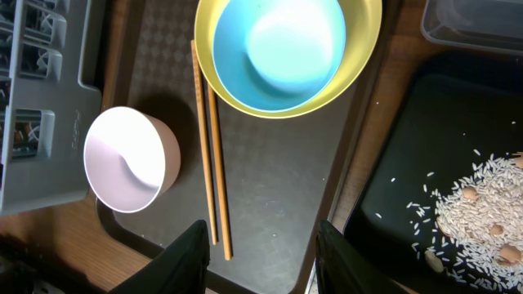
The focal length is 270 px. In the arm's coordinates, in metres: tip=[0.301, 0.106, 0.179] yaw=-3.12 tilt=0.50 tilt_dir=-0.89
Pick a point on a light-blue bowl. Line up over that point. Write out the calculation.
Light-blue bowl: at (279, 45)
Spot straight below the gripper: (318, 173)
Gap right in the image ≈ -0.040 m
Gap up in the image ≈ 0.131 m
Image right, in the arm's axes = (cos(yaw), sin(yaw)) = (cos(-3.12), sin(-3.12)) = (-1.000, -0.022)
Image up, in the arm's axes = (-sin(yaw), cos(yaw)) = (0.022, -1.000)
Move = gap right · image right + gap up · image up = -0.040 · (-1.000, -0.022) + 0.131 · (0.022, -1.000) = (0.043, -0.130) m
Target = tip + move = (0.301, 0.106) + (0.043, -0.130) = (0.344, -0.024) m
Length of the move = √(0.043² + (-0.130)²) = 0.137 m
Already lined up (within 0.02 m)? 0.137 ≥ 0.02, so no
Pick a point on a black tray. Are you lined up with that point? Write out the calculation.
Black tray: at (458, 113)
Spot straight below the gripper: (318, 173)
Gap right in the image ≈ 0.119 m
Gap up in the image ≈ 0.057 m
Image right, in the arm's axes = (cos(yaw), sin(yaw)) = (cos(-3.12), sin(-3.12)) = (-1.000, -0.022)
Image up, in the arm's axes = (-sin(yaw), cos(yaw)) = (0.022, -1.000)
Move = gap right · image right + gap up · image up = 0.119 · (-1.000, -0.022) + 0.057 · (0.022, -1.000) = (-0.118, -0.060) m
Target = tip + move = (0.301, 0.106) + (-0.118, -0.060) = (0.183, 0.046) m
Length of the move = √((-0.118)² + (-0.060)²) = 0.132 m
Lined up (within 0.02 m)? 0.132 ≥ 0.02, so no
